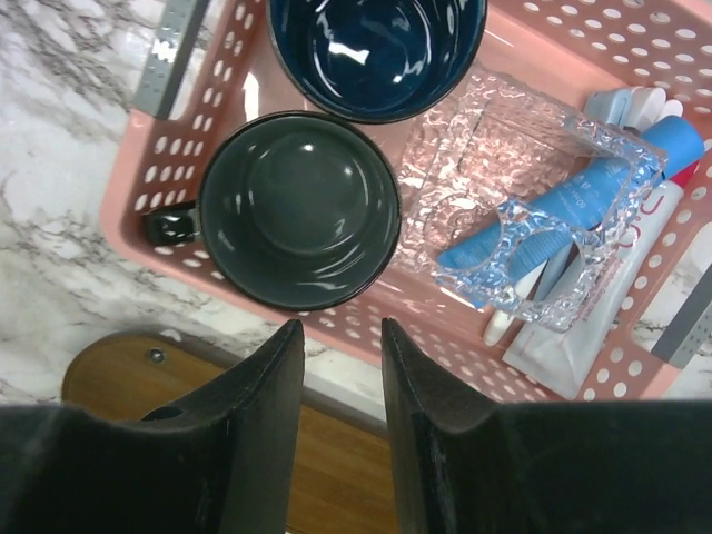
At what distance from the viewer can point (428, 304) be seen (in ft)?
0.992

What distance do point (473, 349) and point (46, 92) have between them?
31.3cm

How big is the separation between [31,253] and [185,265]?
15.2cm

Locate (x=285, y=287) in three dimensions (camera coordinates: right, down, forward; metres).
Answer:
(-0.036, 0.008, 0.212)

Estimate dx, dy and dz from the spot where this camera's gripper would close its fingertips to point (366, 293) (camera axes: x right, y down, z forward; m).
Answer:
(0.011, -0.004, 0.149)

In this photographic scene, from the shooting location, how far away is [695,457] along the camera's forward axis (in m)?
0.031

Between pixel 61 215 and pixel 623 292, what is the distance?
1.163 ft

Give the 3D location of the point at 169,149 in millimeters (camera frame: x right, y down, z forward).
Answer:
(-93, -59, 212)

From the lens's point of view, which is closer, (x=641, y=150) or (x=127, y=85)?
(x=641, y=150)

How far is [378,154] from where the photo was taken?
187 millimetres

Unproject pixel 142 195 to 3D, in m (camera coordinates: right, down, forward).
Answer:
(-0.103, -0.036, 0.207)

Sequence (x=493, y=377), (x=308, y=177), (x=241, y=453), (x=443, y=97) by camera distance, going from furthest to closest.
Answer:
(x=493, y=377) → (x=308, y=177) → (x=443, y=97) → (x=241, y=453)

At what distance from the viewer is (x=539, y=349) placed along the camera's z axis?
28.0 cm

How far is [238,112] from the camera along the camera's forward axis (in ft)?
0.872

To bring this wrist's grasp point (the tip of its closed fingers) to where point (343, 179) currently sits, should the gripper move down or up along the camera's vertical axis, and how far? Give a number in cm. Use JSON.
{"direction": "up", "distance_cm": 6.3}

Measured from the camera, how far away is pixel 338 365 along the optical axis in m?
0.312

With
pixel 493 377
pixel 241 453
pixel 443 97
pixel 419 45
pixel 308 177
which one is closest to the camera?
pixel 241 453

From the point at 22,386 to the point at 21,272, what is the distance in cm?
8.6

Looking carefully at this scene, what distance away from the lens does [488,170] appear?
0.279 meters

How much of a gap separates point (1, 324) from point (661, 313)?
46.2cm

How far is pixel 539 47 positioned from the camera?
10.29 inches

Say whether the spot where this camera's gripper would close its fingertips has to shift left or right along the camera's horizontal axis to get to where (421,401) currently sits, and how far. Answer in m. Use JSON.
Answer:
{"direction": "right", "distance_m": 0.017}

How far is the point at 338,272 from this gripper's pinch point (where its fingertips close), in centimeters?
6.7

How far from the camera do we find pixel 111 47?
25.3 centimetres

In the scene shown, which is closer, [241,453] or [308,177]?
[241,453]

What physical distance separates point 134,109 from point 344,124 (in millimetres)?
91
